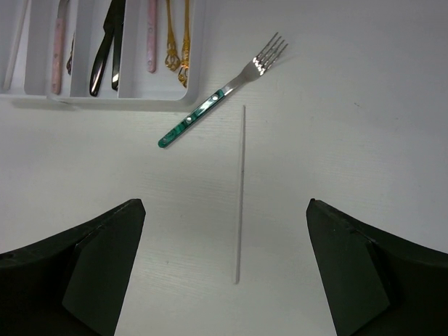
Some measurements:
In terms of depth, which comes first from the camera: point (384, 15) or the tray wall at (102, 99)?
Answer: Point (384, 15).
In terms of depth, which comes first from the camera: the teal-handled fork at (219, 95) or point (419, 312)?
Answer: Point (419, 312).
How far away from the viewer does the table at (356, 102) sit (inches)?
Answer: 13 in.
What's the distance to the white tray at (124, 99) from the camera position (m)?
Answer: 0.38 m.
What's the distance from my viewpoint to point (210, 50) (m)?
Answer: 0.39 m.
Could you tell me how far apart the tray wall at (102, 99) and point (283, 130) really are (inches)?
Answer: 10 in.
